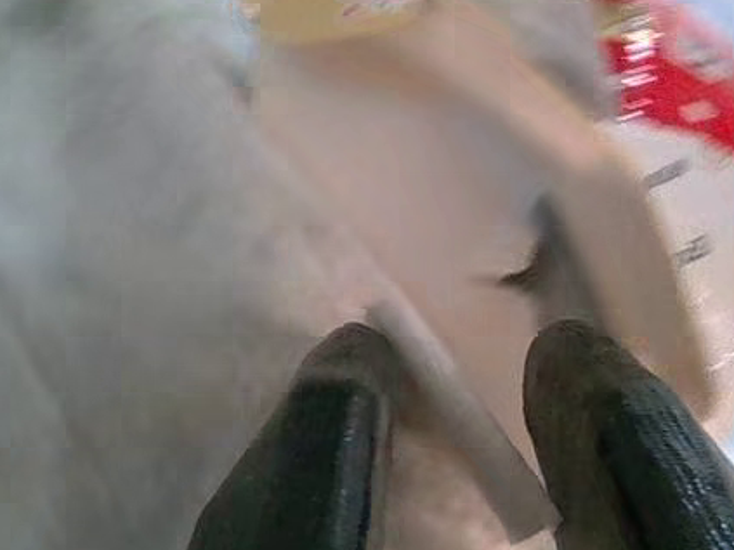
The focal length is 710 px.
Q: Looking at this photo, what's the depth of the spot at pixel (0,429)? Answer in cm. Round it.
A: 9 cm.
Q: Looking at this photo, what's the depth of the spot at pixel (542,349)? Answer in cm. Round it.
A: 9 cm.
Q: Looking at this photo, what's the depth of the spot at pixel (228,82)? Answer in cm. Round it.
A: 13 cm.
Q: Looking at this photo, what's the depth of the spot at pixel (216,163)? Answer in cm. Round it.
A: 12 cm.
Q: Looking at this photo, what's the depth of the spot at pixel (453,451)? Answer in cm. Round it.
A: 9 cm.
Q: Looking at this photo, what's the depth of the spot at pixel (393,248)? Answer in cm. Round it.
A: 12 cm.
